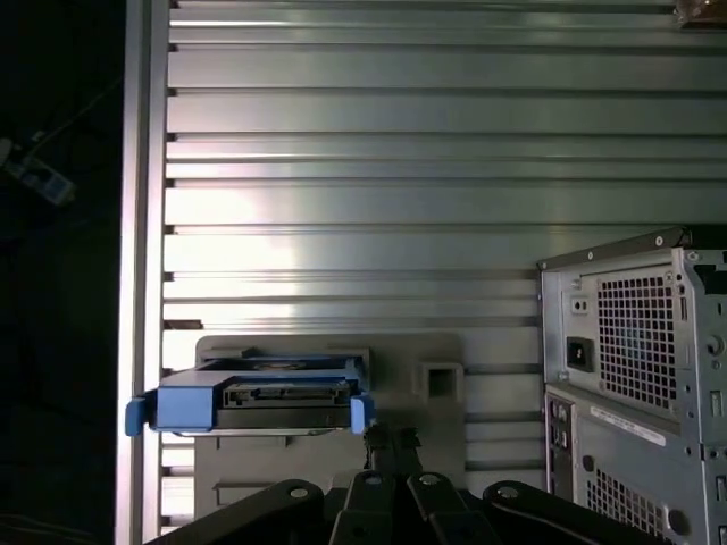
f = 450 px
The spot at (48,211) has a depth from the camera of 118.6 cm.
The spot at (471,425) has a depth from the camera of 37.1 cm.
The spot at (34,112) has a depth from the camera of 120.2 cm.
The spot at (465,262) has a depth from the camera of 38.0 cm.
